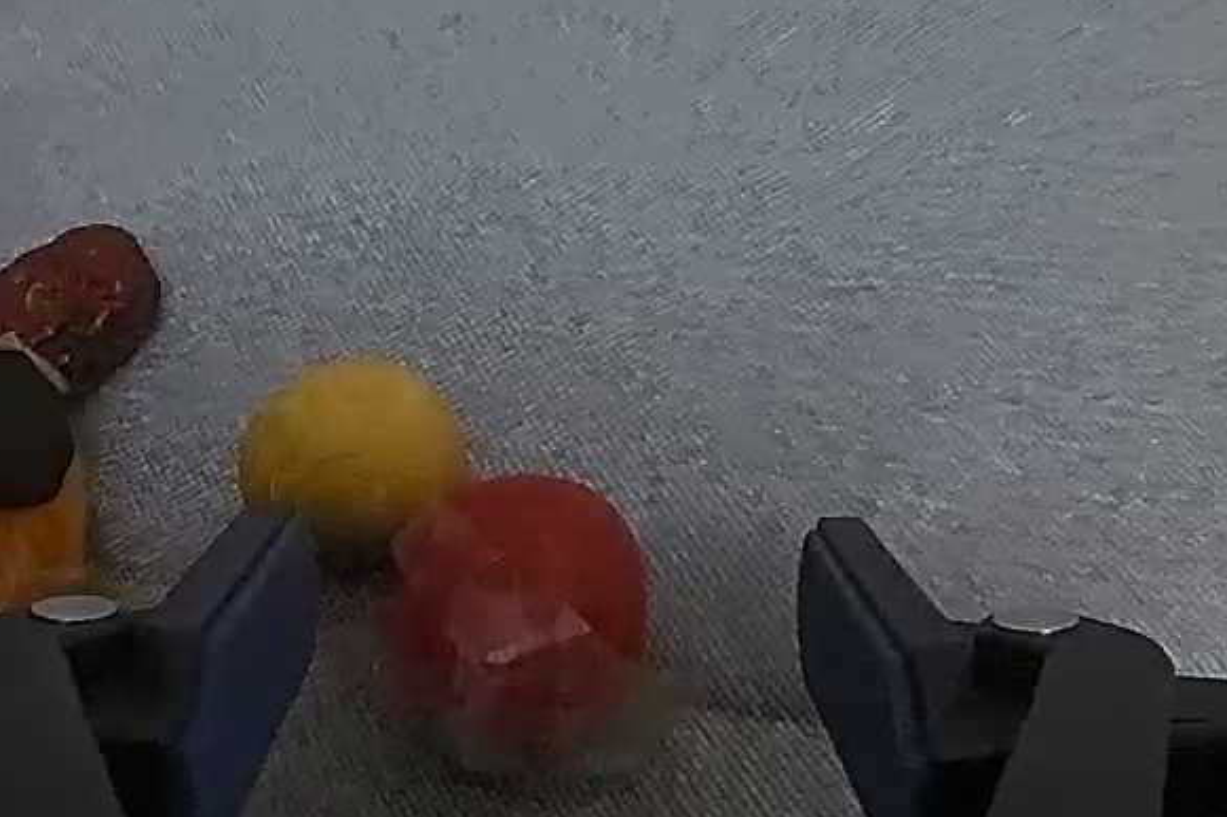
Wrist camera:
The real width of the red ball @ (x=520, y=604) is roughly 29 millimetres.
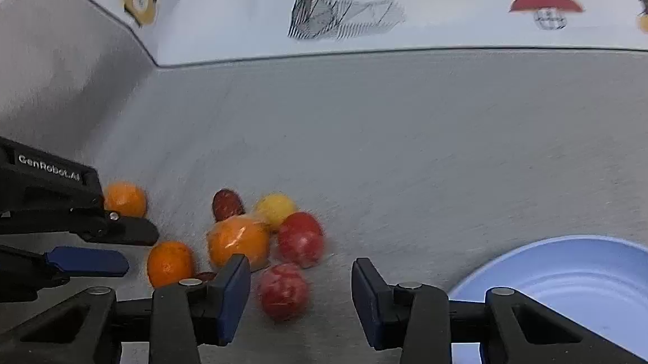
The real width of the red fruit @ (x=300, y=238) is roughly 28 millimetres.
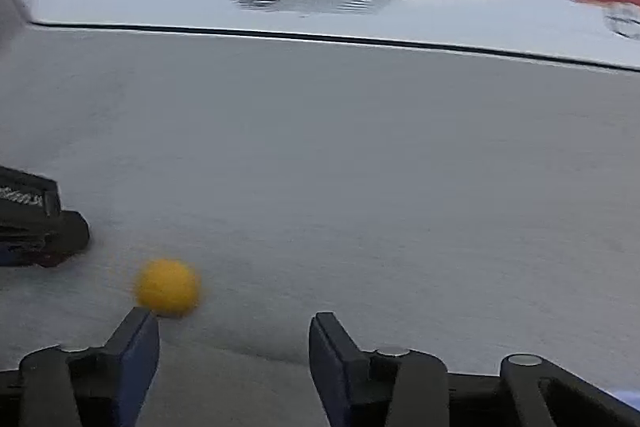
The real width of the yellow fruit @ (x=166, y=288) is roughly 28 millimetres.
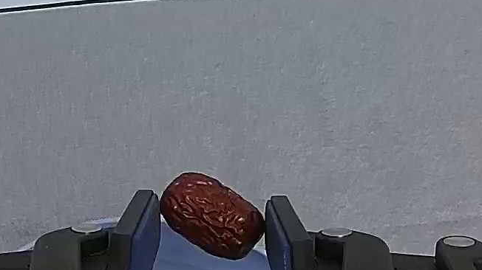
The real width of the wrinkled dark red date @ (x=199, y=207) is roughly 18 millimetres.
